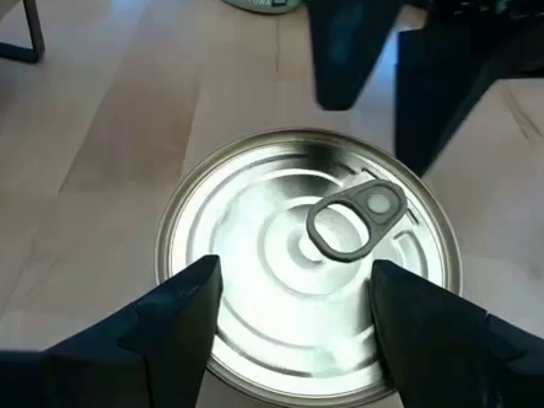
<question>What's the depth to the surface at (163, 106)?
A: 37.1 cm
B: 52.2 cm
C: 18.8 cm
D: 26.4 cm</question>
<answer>C</answer>
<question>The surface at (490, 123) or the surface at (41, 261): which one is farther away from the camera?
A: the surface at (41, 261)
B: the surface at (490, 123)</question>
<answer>B</answer>
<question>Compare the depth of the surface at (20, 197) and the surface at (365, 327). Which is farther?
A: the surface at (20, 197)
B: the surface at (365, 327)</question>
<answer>A</answer>
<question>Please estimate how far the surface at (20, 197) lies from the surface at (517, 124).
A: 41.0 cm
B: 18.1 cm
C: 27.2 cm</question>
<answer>C</answer>
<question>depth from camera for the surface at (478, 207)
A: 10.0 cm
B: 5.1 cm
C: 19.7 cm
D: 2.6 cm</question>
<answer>C</answer>
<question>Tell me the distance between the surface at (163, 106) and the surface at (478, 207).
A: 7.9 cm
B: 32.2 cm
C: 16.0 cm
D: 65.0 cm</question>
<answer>C</answer>
